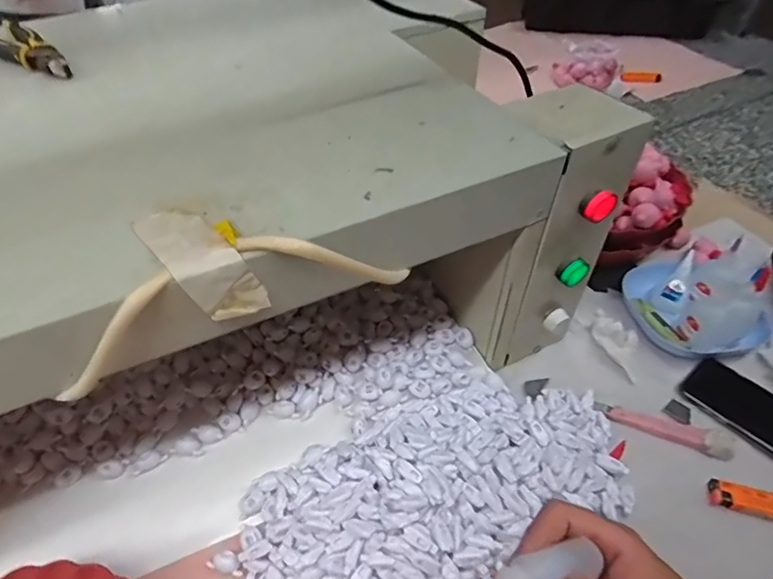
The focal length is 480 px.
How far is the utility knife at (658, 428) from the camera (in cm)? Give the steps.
Edge pixels: (595, 403), (733, 449)
True size across the line of sight ≈ 14.5 cm
Apparent size = √((733 - 595)² + (449 - 403)²) = 145 px
Distance from the camera = focal length · true size / apparent size = 480 · 14.5 / 145 = 48.0 cm
